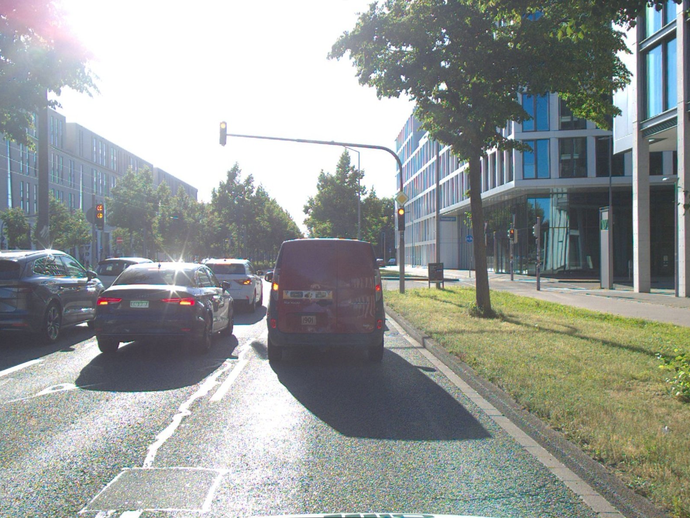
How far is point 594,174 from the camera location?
170ft

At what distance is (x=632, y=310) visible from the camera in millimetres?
22168

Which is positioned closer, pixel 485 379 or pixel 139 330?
pixel 485 379

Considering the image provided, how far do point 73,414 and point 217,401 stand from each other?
1.44 m

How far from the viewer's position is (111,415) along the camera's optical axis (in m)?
6.82

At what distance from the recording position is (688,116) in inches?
1107

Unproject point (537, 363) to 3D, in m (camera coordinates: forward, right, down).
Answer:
(9.20, 2.55, 1.32)

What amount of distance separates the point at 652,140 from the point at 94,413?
104ft

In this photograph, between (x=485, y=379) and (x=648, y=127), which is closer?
(x=485, y=379)

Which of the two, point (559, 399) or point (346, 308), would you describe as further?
point (346, 308)

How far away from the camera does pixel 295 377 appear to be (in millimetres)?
9114

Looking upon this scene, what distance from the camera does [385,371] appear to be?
31.4 ft

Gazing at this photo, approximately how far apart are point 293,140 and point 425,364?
58.0ft

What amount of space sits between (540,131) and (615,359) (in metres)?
45.5

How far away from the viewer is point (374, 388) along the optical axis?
8327mm

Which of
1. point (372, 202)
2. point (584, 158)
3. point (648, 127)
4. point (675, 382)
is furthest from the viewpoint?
point (372, 202)

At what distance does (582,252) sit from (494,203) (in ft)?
44.4

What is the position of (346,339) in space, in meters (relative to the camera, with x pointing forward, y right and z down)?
(9.87, 0.02, 1.08)

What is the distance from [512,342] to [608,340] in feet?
6.05

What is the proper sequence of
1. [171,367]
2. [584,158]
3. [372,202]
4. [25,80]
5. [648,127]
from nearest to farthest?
[171,367] < [25,80] < [648,127] < [584,158] < [372,202]

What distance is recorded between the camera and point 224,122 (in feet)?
86.2

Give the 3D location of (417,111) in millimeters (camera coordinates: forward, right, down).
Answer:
(18050, 1868, -3637)

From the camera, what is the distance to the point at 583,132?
170 feet
